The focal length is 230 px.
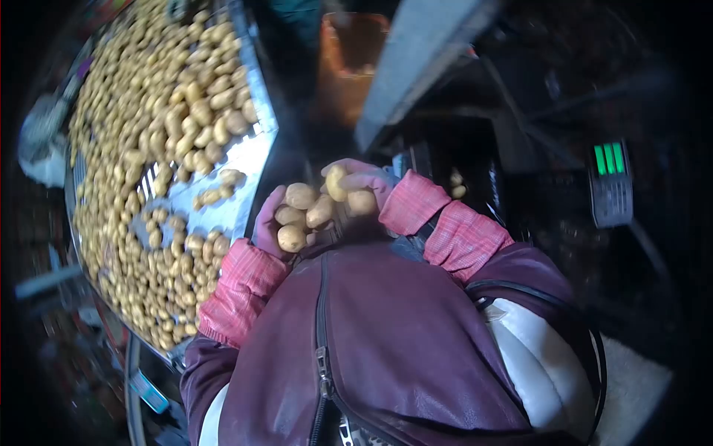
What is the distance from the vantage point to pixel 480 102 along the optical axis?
4.183 feet

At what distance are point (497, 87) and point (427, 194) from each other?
1.70 metres

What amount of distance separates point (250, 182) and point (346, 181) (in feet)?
0.64

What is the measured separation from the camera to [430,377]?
0.352ft

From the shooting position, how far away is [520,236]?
764 millimetres

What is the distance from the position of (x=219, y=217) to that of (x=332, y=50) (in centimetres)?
55.0

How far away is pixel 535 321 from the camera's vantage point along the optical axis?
0.398 ft

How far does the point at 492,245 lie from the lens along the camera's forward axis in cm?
27.6

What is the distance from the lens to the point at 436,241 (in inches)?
12.54

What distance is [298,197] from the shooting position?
34.2 cm

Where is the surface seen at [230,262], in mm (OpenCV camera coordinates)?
(-193, 60, 306)

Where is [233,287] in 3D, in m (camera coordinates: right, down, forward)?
(-0.183, 0.095, 0.291)

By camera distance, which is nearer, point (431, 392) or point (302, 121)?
point (431, 392)

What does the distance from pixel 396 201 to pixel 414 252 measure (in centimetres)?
8.3

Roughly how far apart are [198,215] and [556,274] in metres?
0.65

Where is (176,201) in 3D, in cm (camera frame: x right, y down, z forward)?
(-43.9, -5.4, 42.2)

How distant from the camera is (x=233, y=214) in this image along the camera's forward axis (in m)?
0.45

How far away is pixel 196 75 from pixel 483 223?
63.1 cm

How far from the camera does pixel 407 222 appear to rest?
1.119ft
